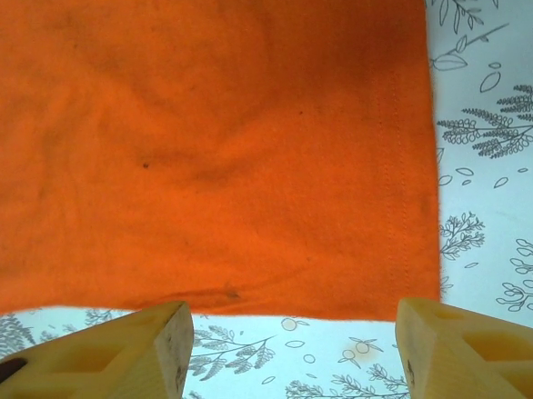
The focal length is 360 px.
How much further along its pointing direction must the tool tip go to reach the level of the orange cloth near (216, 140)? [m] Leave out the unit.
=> 0.098
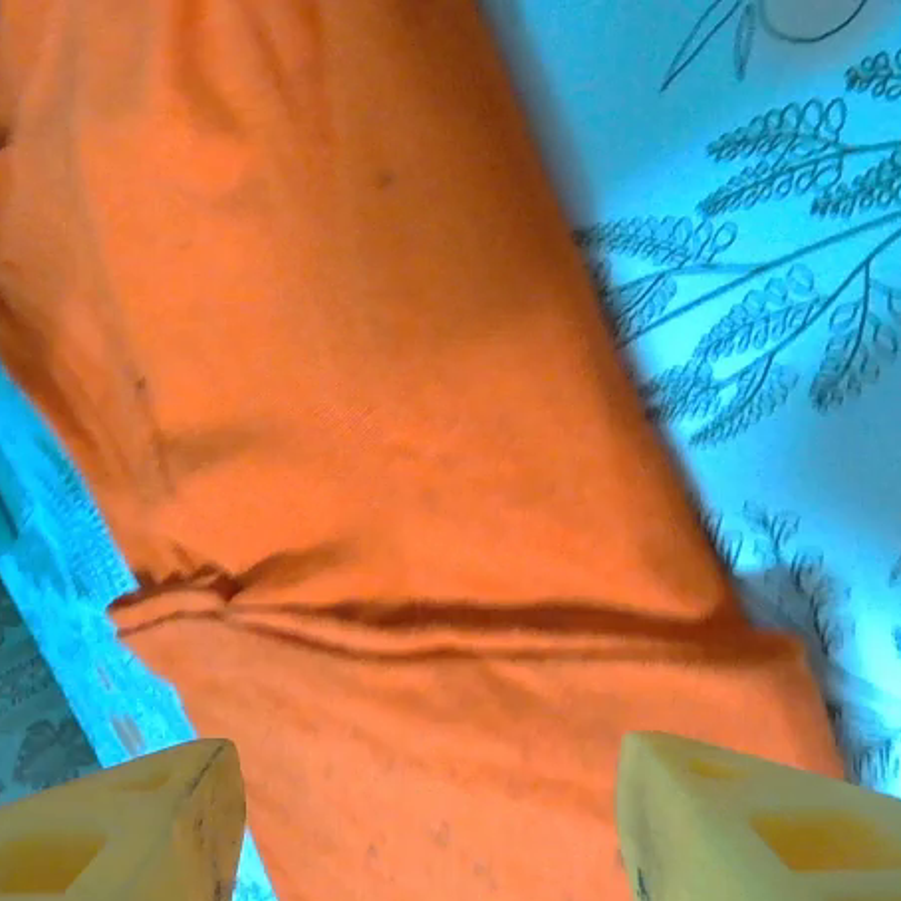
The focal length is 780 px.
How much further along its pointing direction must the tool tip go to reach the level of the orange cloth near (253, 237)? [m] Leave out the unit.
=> 0.088
